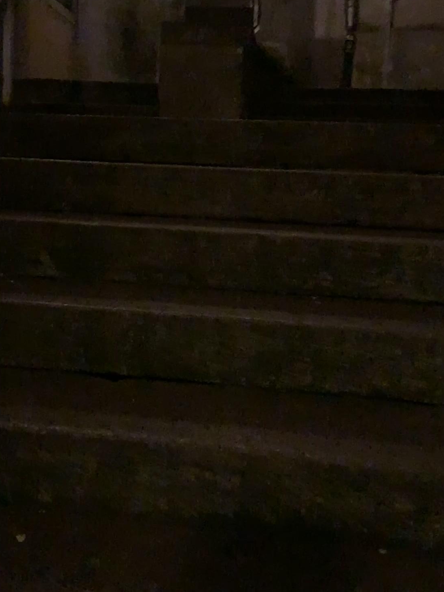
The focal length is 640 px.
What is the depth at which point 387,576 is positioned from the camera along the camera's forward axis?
1115 mm

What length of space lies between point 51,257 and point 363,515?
1118 millimetres

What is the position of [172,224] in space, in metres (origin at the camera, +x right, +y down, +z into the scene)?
(-0.15, -0.21, 1.92)

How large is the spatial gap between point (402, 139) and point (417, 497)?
1466 mm

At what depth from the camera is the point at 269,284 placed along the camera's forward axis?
1761 mm

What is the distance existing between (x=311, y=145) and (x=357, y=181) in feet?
0.94

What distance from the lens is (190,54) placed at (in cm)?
375

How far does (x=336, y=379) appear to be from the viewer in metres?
1.46

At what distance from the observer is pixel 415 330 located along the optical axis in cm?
148

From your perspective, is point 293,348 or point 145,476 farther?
point 293,348

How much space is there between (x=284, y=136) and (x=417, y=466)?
1.46 metres

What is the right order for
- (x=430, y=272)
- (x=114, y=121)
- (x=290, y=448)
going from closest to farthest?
(x=290, y=448) < (x=430, y=272) < (x=114, y=121)

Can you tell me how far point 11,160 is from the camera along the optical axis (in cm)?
230

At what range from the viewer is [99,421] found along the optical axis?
1282 millimetres

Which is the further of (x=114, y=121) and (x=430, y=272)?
(x=114, y=121)

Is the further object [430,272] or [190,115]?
[190,115]

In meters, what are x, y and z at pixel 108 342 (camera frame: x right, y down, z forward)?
(-0.27, 0.11, 1.53)

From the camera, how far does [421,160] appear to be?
216 centimetres

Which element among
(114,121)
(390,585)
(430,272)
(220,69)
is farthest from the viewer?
(220,69)

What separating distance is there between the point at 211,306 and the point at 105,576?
27.1 inches

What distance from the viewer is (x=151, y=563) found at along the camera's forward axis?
111 centimetres

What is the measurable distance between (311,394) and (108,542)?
55 cm

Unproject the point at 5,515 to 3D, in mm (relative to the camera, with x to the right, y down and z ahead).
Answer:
(-408, 413, 1226)
